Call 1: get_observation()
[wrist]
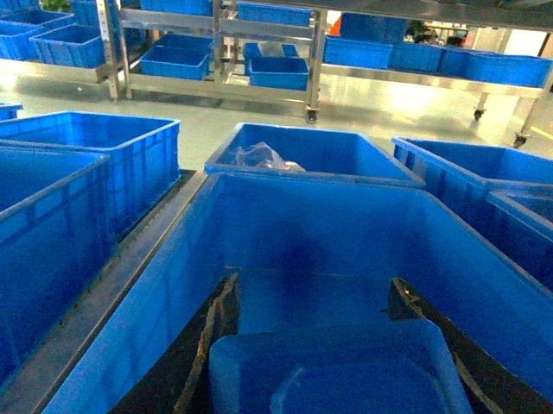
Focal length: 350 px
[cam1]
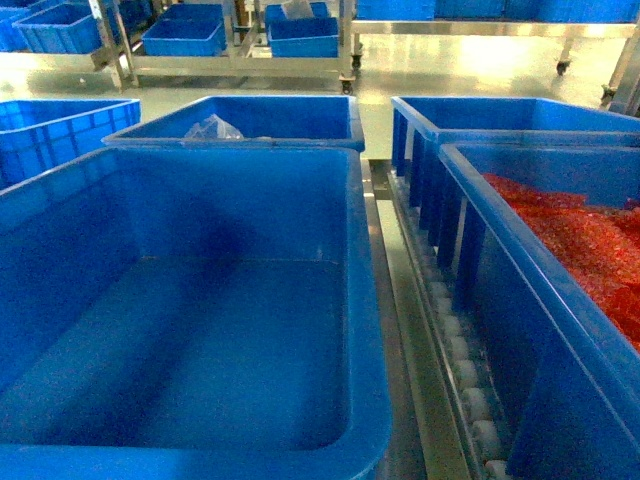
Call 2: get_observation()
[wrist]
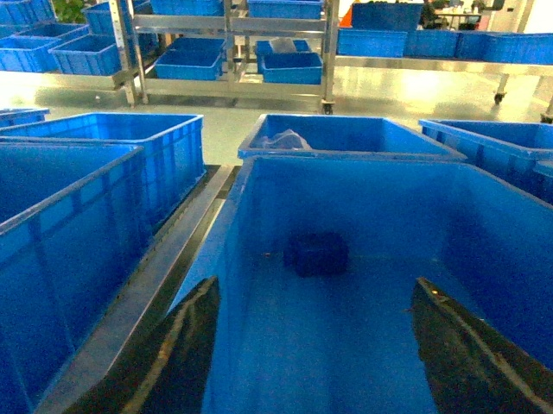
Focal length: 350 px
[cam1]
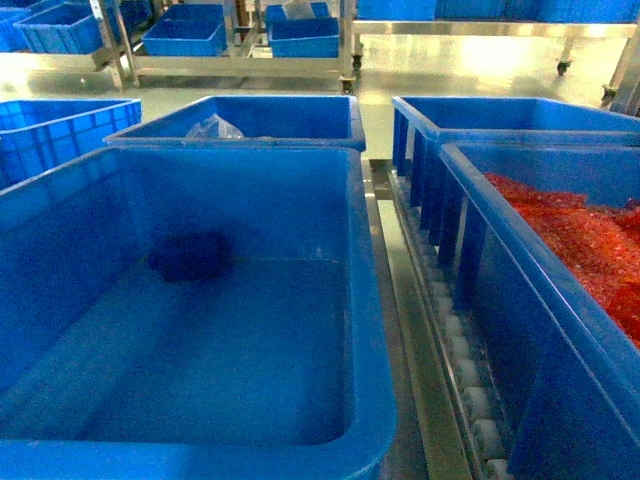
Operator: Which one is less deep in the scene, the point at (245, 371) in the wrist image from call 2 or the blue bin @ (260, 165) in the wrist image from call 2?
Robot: The point at (245, 371) in the wrist image from call 2
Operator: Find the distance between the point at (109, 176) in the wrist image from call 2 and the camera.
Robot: 42.7 centimeters
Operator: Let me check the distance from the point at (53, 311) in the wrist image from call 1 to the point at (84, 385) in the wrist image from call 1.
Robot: 31.1 centimeters
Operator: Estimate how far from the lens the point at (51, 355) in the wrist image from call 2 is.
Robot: 31.4 centimeters
